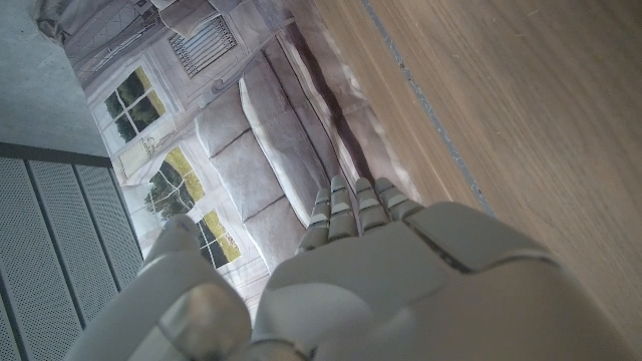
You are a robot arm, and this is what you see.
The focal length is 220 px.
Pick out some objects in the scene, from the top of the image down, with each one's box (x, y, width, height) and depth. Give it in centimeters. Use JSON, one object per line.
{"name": "grey perforated metal panel", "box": [29, 161, 88, 162], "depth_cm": 108.7}
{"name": "grey perforated metal panel", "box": [76, 165, 66, 124], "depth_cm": 127.6}

